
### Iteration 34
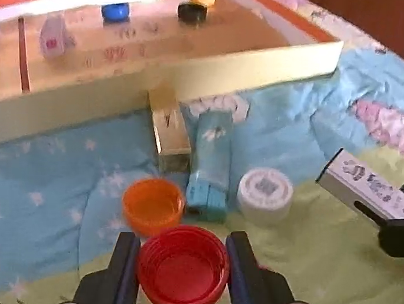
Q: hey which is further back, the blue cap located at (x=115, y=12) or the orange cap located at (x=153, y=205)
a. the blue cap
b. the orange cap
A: a

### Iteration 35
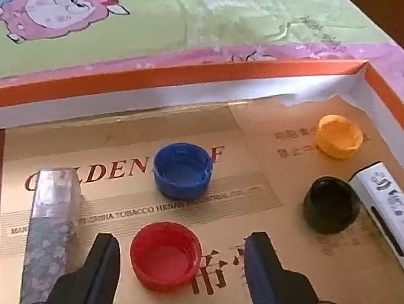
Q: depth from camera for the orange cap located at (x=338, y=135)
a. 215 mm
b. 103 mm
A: a
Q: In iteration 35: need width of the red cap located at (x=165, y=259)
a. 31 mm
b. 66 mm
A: a
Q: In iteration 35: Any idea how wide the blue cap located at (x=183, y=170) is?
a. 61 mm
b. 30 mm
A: b
